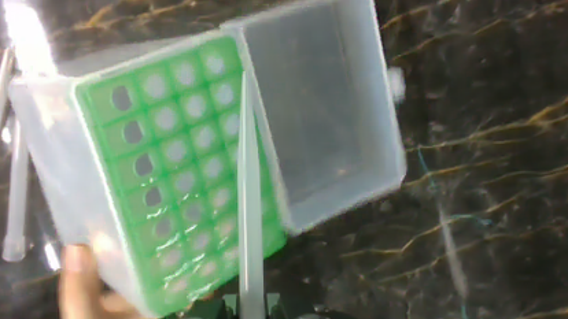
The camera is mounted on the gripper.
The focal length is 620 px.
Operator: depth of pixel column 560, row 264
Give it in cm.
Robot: 44.2 centimeters
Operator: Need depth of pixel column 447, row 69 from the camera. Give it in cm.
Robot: 39.9 centimeters
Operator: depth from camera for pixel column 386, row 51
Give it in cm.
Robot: 39.8 centimeters
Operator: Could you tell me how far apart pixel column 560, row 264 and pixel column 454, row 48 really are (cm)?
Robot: 17.3 centimeters
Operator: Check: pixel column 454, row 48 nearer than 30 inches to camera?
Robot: yes
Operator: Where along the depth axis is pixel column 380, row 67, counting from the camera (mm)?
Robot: 388 millimeters
